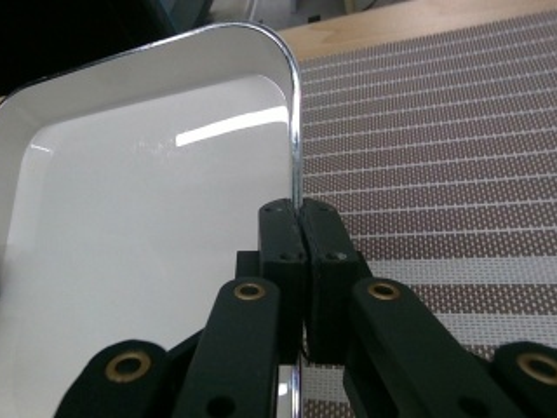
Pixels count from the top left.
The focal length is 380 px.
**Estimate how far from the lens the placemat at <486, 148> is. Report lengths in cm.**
Looks like 17.8 cm.

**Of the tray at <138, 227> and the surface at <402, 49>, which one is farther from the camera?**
Probably the surface at <402, 49>.

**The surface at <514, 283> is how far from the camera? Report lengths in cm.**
Around 14.3 cm.

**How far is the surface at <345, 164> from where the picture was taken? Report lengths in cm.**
Its depth is about 19.7 cm.

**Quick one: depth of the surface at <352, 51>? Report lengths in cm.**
Roughly 24.7 cm from the viewpoint.

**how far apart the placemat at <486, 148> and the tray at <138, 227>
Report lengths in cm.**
My estimate is 15.6 cm.

